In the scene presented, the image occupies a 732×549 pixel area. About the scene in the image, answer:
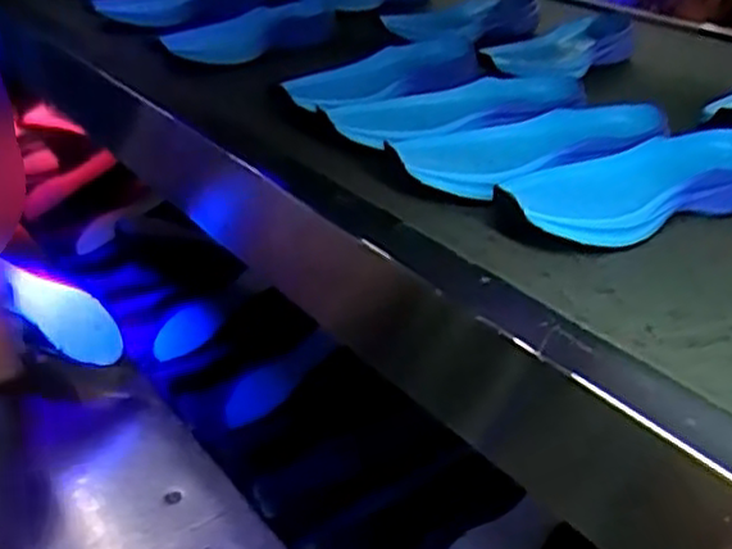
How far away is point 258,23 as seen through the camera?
974 mm

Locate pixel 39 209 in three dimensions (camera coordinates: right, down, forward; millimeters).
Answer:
(-686, -136, 1687)

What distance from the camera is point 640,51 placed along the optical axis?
1075mm

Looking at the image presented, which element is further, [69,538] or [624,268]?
[69,538]

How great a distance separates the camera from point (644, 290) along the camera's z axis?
486 millimetres

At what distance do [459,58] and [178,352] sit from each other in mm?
614

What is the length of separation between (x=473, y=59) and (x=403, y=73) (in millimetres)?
92

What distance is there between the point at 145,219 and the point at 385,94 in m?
0.79

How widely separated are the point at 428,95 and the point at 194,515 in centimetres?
52.4

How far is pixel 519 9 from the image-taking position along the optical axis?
1.07m

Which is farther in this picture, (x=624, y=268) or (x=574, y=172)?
(x=574, y=172)

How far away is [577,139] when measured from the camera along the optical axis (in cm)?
62.7

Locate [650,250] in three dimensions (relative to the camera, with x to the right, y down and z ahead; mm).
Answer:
(196, -16, 535)

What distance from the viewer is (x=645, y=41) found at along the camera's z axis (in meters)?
1.13

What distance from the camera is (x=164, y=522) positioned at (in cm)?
87.9

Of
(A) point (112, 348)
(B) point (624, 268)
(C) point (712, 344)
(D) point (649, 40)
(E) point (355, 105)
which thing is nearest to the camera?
(C) point (712, 344)

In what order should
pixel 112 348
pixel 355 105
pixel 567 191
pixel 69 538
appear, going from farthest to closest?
pixel 112 348, pixel 69 538, pixel 355 105, pixel 567 191

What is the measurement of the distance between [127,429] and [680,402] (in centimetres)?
80.9

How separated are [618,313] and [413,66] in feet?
1.43

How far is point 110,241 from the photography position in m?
1.49

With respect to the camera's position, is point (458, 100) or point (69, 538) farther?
point (69, 538)

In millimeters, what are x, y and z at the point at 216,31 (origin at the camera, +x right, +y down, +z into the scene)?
(-185, -300, 984)

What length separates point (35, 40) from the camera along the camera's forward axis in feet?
3.42
